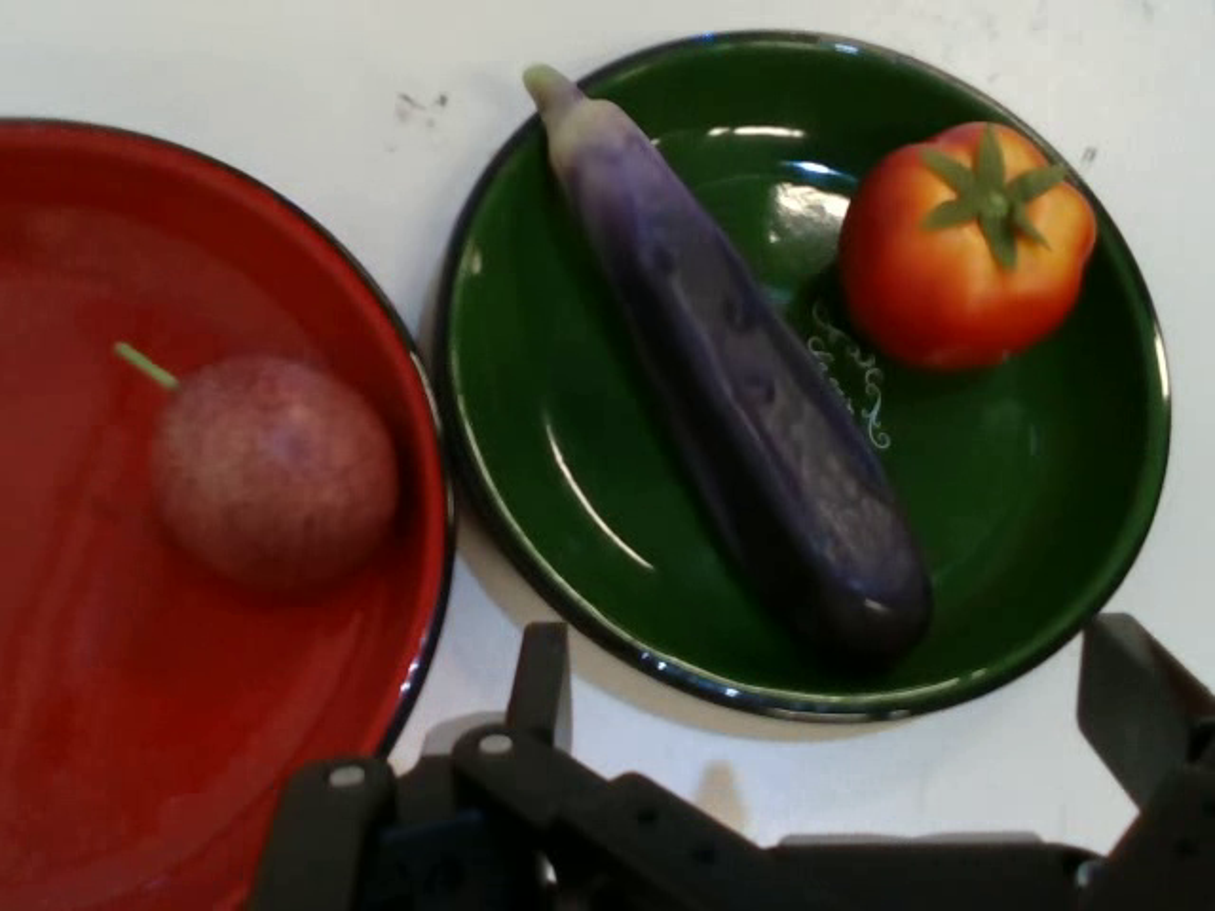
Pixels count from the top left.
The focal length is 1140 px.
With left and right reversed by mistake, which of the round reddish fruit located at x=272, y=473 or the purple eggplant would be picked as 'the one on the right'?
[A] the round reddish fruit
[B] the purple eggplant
A
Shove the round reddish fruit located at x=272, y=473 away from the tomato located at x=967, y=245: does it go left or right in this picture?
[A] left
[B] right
A
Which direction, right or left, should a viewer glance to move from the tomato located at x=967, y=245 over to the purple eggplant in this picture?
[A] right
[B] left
B
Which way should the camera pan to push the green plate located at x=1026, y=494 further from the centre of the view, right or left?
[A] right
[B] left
B
